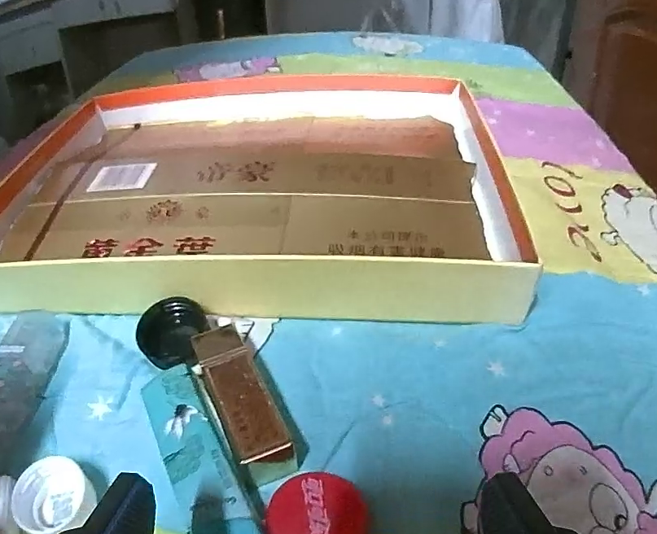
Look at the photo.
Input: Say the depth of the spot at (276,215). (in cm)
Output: Roughly 26.6 centimeters.
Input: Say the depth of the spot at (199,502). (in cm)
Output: Roughly 13.7 centimeters.
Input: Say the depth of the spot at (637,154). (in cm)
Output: Roughly 76.1 centimeters.
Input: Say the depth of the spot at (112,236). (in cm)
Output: Roughly 26.2 centimeters.
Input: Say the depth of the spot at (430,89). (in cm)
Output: Roughly 36.1 centimeters.
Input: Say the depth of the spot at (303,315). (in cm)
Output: Roughly 20.9 centimeters.
